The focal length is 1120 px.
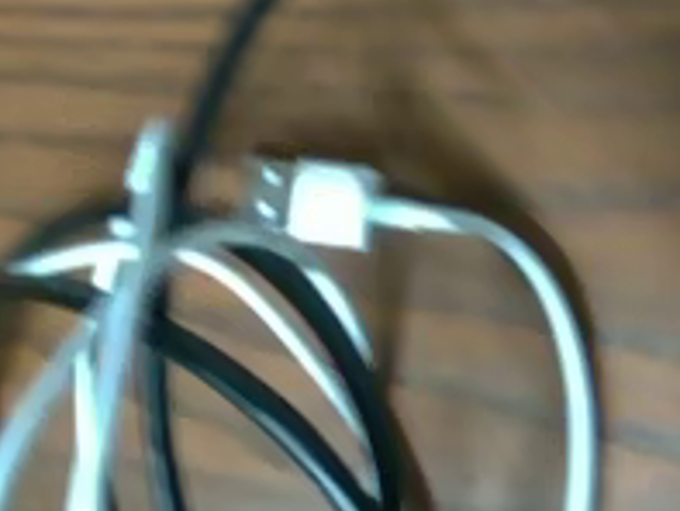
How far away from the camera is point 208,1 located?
21.2cm

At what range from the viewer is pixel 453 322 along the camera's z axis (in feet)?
0.625

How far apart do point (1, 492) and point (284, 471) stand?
6.3cm

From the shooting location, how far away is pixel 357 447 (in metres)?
0.194

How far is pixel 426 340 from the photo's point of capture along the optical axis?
0.192 m

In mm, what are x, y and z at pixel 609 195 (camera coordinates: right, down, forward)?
(41, -9, 182)

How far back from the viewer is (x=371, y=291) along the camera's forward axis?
197mm

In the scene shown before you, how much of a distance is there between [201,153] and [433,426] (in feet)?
0.217

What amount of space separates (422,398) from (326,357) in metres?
0.018

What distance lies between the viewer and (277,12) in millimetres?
206

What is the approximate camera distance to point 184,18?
0.214 m

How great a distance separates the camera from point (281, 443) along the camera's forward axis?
0.202 meters

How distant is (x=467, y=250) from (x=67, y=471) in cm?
9.3

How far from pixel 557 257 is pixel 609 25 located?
0.036 meters

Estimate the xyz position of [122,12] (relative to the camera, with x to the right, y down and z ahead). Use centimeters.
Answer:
(-4.3, -4.7, 22.0)

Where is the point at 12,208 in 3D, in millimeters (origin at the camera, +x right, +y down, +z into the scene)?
(-68, -10, 229)

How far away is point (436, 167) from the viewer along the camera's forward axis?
193 mm
